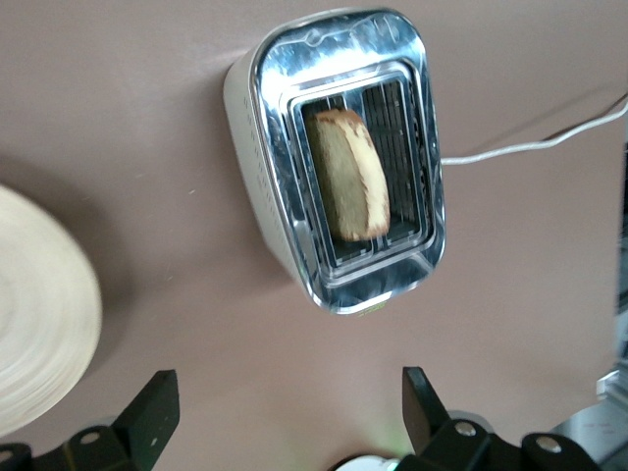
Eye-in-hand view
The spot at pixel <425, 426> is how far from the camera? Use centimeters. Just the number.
11.6
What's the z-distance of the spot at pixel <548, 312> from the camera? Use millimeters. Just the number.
739
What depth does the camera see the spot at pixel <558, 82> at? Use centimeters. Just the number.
58.5
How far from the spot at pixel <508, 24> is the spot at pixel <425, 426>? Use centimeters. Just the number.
59.1
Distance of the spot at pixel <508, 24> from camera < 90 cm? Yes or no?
Yes.
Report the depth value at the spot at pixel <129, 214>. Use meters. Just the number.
0.426
